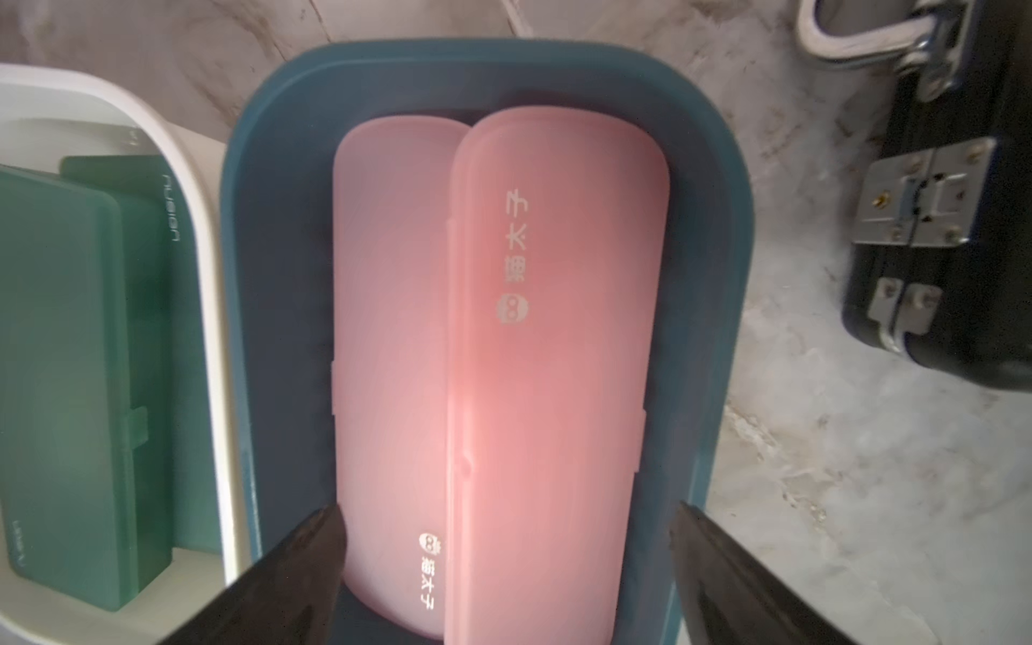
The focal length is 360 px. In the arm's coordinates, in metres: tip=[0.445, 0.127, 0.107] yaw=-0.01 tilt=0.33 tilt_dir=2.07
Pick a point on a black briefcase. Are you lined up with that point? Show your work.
Black briefcase: pixel (937, 195)
Spot straight below the gripper: (526, 456)
Error right in the image ~ 0.125 m
Error up in the image ~ 0.083 m
Image right, in the arm's axes = (cos(yaw), sin(yaw)) = (cos(-0.01), sin(-0.01)) = (1.000, -0.010)
Image up, in the arm's axes = (-sin(yaw), cos(yaw)) = (0.010, 1.000)
Move = error right * image right + error up * image up = 0.125 * (1.000, -0.010) + 0.083 * (0.010, 1.000) = (0.126, 0.082) m
Goal = tip + move = (0.445, 0.127) + (0.126, 0.082) = (0.571, 0.209) m
Distance to move = sqrt(0.126**2 + 0.082**2) = 0.150 m
Lined up (within 0.02 m)? 0.150 >= 0.02, so no
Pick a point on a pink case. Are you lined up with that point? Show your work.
Pink case: pixel (560, 178)
Spot straight below the gripper: (526, 456)
Error right in the image ~ 0.009 m
Error up in the image ~ 0.088 m
Image right, in the arm's axes = (cos(yaw), sin(yaw)) = (cos(-0.01), sin(-0.01)) = (1.000, -0.010)
Image up, in the arm's axes = (-sin(yaw), cos(yaw)) = (0.010, 1.000)
Move = error right * image right + error up * image up = 0.009 * (1.000, -0.010) + 0.088 * (0.010, 1.000) = (0.010, 0.088) m
Goal = tip + move = (0.445, 0.127) + (0.010, 0.088) = (0.455, 0.215) m
Distance to move = sqrt(0.010**2 + 0.088**2) = 0.089 m
Lined up (within 0.02 m)? 0.089 >= 0.02, so no
